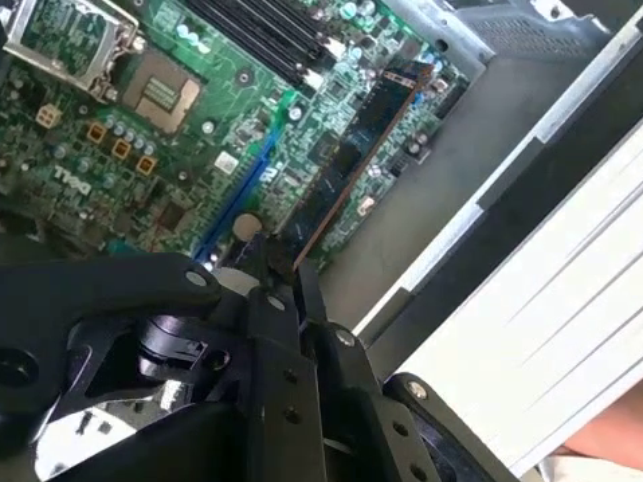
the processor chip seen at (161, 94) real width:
0.039 metres
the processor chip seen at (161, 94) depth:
0.336 metres
